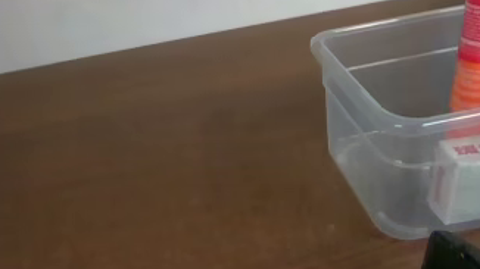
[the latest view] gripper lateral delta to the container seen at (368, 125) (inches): right by 4.0
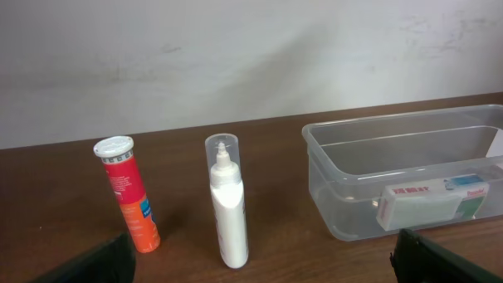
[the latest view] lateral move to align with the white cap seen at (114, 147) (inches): left by 5.5
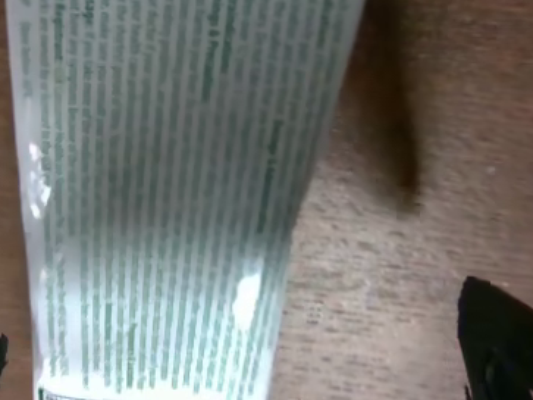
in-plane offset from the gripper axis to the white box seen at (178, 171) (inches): left by 0.1, then up by 1.4
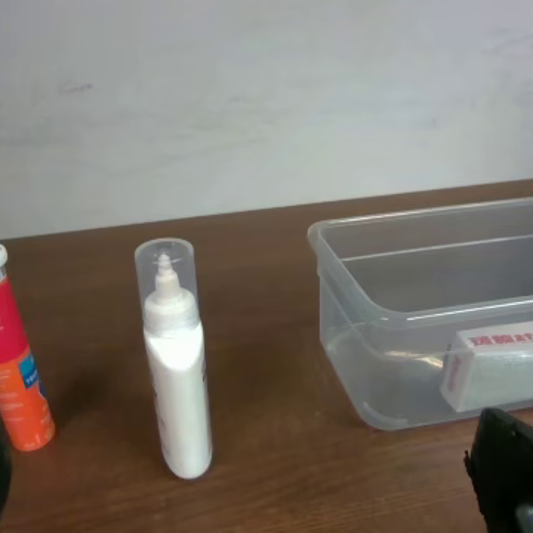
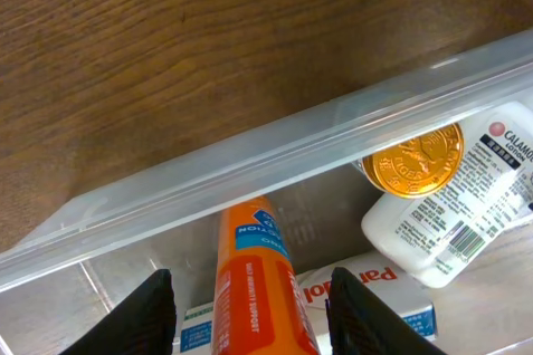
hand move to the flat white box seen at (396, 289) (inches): right by 2.7, then down by 2.4, then forward by 2.3
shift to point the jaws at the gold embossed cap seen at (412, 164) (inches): right by 2.6, then up by 0.2
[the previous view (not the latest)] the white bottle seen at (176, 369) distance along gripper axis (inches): 4.9
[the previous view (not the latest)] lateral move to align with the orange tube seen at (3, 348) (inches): left by 5.4
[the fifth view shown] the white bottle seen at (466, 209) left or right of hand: right
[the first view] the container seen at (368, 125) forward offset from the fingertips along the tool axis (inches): 6.6
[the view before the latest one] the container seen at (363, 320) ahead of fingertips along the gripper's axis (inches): 6.2
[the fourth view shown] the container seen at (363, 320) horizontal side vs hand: right
